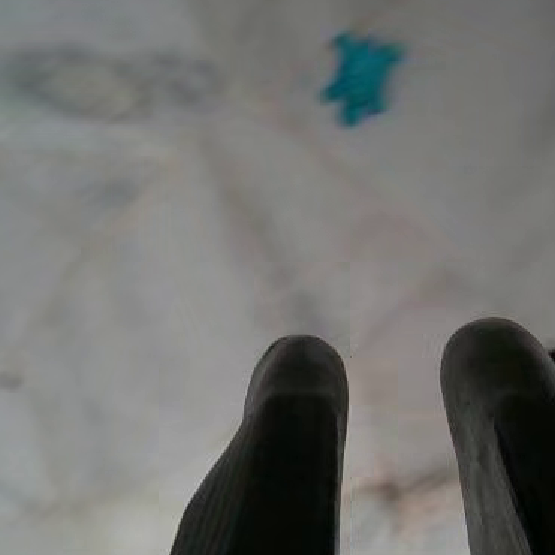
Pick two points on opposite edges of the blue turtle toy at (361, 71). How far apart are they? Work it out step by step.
Real size: about 9.0 cm
Edges: (346, 126), (370, 40)
Size in the image = sqrt((370 - 346)^2 + (126 - 40)^2) = 89 px
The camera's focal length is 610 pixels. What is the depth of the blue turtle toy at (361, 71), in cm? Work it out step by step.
Depth = focal length * real size / size in the image = 610 * 9.0 / 89 = 61.7 cm
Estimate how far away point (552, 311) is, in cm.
62.1
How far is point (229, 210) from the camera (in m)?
0.653
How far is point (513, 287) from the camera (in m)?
0.625
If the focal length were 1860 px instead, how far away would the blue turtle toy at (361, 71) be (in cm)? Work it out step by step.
Depth = focal length * real size / size in the image = 1860 * 9.0 / 89 = 188.1 cm
